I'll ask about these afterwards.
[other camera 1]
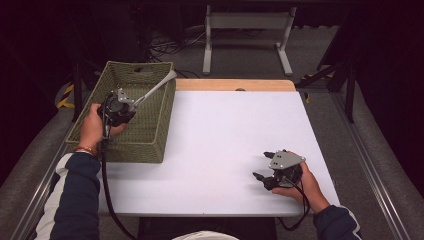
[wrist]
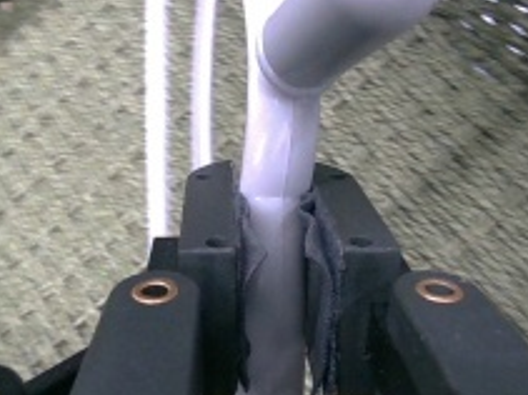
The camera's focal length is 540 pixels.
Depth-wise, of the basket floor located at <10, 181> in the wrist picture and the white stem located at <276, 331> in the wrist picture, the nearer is the white stem.
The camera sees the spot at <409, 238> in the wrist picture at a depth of 197 mm.
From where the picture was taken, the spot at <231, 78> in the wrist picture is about 237 mm away.
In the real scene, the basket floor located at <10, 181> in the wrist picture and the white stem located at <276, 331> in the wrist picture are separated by 198 mm, point to point.
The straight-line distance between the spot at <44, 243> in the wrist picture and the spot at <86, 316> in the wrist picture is 41 mm.
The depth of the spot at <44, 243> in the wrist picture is 233 mm.
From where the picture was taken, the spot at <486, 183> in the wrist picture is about 196 mm away.
